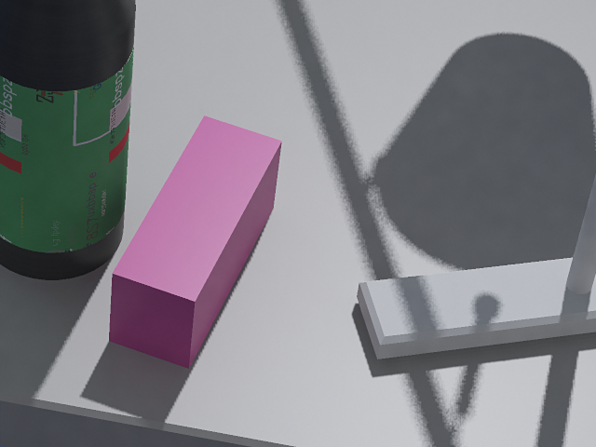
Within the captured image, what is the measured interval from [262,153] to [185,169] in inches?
1.17

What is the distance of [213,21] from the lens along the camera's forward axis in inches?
36.62

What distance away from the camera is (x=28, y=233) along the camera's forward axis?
809mm

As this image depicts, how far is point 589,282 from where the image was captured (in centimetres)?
82.6

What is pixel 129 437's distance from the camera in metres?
0.792

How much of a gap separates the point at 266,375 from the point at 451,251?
95mm

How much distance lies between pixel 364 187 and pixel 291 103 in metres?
0.052

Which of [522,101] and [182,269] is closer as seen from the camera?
[182,269]

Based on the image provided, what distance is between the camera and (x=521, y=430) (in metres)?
0.799

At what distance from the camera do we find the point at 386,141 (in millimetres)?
892

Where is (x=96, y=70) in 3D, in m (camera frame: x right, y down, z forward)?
(-0.067, -0.051, 0.756)

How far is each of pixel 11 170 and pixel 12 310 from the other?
0.056 metres

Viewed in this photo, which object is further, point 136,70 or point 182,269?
point 136,70

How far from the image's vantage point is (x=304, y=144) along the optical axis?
88.6 cm

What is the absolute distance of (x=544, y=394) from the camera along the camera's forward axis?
811mm

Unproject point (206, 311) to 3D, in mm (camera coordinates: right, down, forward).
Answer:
(-32, 31, 801)

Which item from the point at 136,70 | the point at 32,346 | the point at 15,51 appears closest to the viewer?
the point at 15,51
